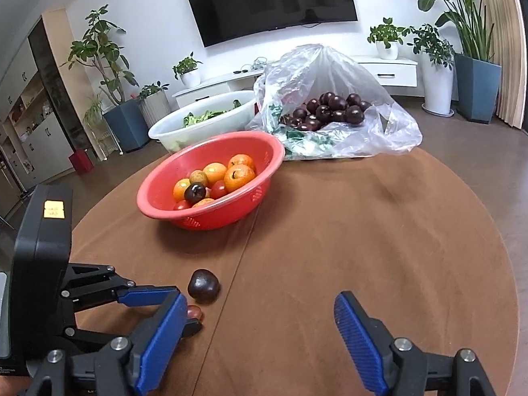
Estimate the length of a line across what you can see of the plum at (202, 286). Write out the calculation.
Physical span ≈ 2.8 cm
Opposite edges: (189, 281), (219, 293)
Span in the image = √((219 - 189)² + (293 - 281)²) = 32 px
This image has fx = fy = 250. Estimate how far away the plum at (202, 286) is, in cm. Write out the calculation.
Depth = focal length · physical span / span in the image = 250 · 2.8 / 32 = 21.9 cm
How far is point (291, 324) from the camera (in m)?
0.183
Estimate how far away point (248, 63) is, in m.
1.839
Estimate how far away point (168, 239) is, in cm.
29.9
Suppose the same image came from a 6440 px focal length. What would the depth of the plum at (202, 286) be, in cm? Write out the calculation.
Depth = focal length · physical span / span in the image = 6440 · 2.8 / 32 = 563.5 cm
